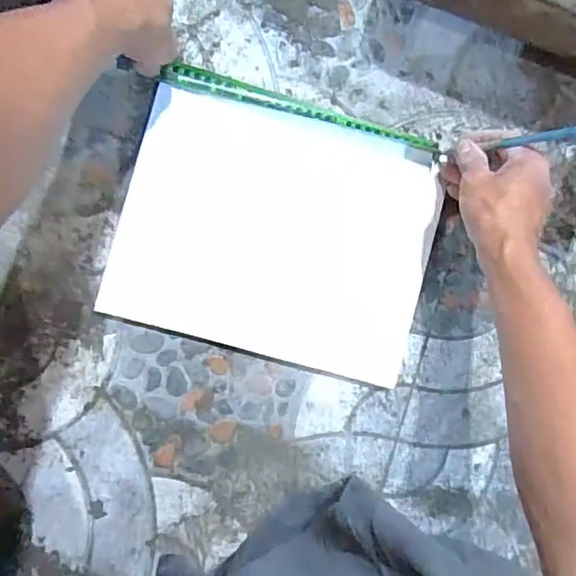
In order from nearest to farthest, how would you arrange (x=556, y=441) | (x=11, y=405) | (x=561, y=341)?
1. (x=556, y=441)
2. (x=561, y=341)
3. (x=11, y=405)

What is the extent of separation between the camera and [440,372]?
0.58m

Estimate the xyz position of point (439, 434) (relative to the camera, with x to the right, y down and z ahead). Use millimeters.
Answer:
(158, 153, 583)

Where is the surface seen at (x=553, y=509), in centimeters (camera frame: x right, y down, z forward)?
(15.4, 12.9, 32.6)

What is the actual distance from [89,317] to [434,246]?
1.134ft

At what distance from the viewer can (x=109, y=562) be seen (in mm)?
535

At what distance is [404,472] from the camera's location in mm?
580

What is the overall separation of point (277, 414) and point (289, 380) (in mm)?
36

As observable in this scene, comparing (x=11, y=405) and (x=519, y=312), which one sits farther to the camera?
(x=11, y=405)

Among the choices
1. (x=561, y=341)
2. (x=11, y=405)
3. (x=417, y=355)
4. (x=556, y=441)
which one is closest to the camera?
(x=556, y=441)

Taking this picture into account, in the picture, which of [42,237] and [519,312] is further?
[42,237]

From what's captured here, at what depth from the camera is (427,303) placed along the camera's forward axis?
0.57 metres

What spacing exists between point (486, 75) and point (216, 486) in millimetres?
497

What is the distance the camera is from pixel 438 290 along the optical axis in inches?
22.67

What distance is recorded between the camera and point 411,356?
1.891ft

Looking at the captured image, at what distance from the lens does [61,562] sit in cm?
52.8

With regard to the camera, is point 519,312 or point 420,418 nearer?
point 519,312

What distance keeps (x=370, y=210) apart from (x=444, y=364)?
0.18 metres

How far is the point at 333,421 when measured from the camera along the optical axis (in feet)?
1.86

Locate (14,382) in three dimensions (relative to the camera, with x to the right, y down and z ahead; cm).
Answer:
(-25.4, 8.8, 51.4)

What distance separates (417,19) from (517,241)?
27.3 centimetres

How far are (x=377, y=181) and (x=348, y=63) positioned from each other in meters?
0.12

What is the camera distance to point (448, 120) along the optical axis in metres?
0.58
